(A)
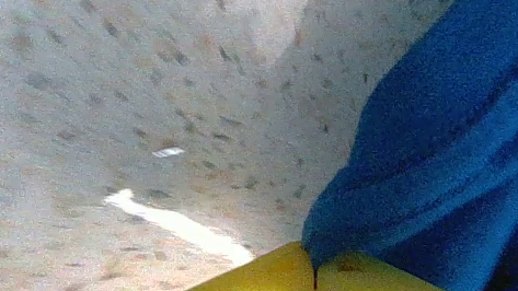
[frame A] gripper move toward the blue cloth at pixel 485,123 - 4.5 centimeters to the right, 1.9 centimeters up and 3.2 centimeters forward
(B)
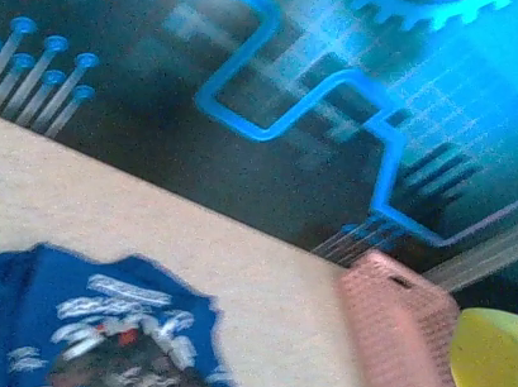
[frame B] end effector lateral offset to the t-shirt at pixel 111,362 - 7.9 centimeters to the left
